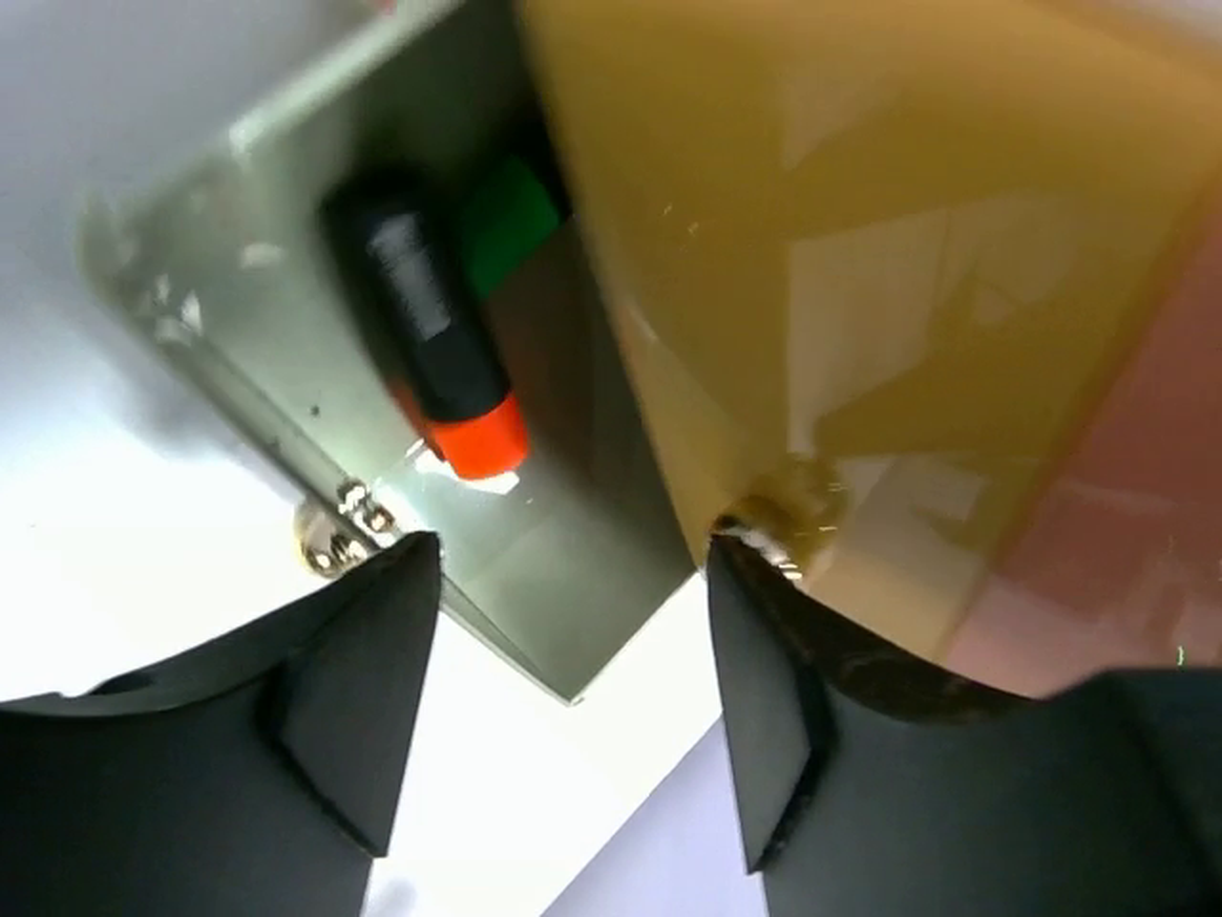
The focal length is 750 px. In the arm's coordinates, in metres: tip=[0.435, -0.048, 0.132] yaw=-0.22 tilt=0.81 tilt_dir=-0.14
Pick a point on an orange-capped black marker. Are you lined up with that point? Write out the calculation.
Orange-capped black marker: at (401, 272)
Spot straight below the gripper: (273, 312)
Error right in the picture ≈ 0.017 m
Error up in the picture ≈ 0.023 m
Picture right, in the arm's axes = (cos(yaw), sin(yaw)) = (cos(-0.22), sin(-0.22)) = (0.976, -0.218)
Picture up, in the arm's axes = (-sin(yaw), cos(yaw)) = (0.218, 0.976)
Move = error right · picture right + error up · picture up = 0.017 · (0.976, -0.218) + 0.023 · (0.218, 0.976) = (0.022, 0.019) m
Target = tip + move = (0.435, -0.048) + (0.022, 0.019) = (0.457, -0.029) m
Length of the move = √(0.022² + 0.019²) = 0.029 m
Lined up (within 0.02 m)? 0.029 ≥ 0.02, so no
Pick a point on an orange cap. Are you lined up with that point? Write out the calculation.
Orange cap: at (482, 447)
Spot straight below the gripper: (273, 312)
Error right in the picture ≈ 0.028 m
Error up in the picture ≈ -0.042 m
Picture right, in the arm's axes = (cos(yaw), sin(yaw)) = (cos(-0.22), sin(-0.22)) = (0.976, -0.218)
Picture up, in the arm's axes = (-sin(yaw), cos(yaw)) = (0.218, 0.976)
Move = error right · picture right + error up · picture up = 0.028 · (0.976, -0.218) + (-0.042) · (0.218, 0.976) = (0.018, -0.047) m
Target = tip + move = (0.435, -0.048) + (0.018, -0.047) = (0.453, -0.095) m
Length of the move = √(0.018² + (-0.047)²) = 0.050 m
Lined up (within 0.02 m)? 0.050 ≥ 0.02, so no
